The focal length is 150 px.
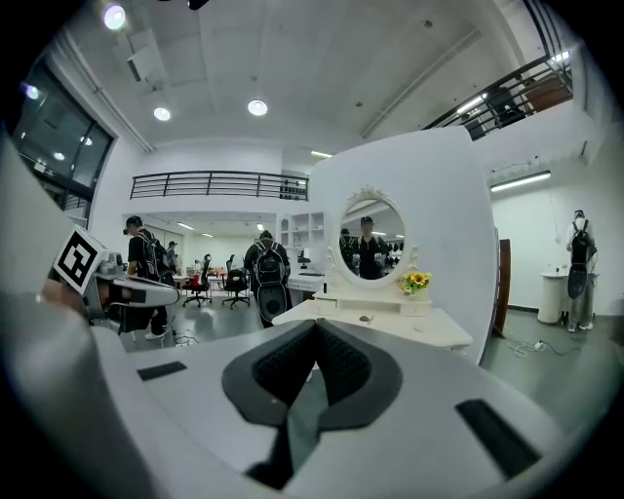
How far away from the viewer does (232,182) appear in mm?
3830

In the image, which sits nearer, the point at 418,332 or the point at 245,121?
the point at 418,332

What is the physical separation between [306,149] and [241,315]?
17.700 ft

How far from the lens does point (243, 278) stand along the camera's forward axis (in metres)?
3.108

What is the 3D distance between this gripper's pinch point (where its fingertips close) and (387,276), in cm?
94.1

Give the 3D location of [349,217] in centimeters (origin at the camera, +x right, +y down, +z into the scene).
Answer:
(25.8, -22.4, 107.2)

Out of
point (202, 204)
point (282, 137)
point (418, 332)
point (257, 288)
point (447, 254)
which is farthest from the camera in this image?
point (282, 137)

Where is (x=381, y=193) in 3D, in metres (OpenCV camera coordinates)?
(0.457, -0.372, 0.926)

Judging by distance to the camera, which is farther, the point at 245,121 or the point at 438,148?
the point at 245,121

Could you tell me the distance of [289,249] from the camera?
9.193 feet

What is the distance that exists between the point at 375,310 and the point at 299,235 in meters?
2.094

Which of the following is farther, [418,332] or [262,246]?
[262,246]

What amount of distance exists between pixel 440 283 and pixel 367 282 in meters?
0.490

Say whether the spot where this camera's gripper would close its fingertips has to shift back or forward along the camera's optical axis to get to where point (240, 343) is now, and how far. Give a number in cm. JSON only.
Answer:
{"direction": "back", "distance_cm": 4.4}

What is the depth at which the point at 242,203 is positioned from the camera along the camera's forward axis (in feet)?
12.728

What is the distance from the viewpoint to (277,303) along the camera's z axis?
5.464ft

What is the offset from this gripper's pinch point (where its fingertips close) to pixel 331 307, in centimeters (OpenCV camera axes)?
(11.1, 31.2, 75.2)

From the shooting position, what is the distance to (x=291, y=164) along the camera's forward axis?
457.6 cm

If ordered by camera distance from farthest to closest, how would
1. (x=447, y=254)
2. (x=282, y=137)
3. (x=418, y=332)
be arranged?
1. (x=282, y=137)
2. (x=447, y=254)
3. (x=418, y=332)

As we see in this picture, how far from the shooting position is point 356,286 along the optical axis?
0.979 metres

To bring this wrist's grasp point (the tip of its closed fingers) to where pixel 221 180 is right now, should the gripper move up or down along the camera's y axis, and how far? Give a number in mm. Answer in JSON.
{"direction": "up", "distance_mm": 2045}

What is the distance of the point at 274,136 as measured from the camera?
4.123 metres

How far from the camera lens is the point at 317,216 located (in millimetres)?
2579

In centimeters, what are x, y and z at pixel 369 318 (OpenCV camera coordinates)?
(30.7, 40.2, 76.5)

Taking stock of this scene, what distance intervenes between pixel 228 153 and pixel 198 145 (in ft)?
3.791

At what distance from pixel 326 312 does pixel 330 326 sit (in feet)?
2.729

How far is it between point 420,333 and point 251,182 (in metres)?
4.814
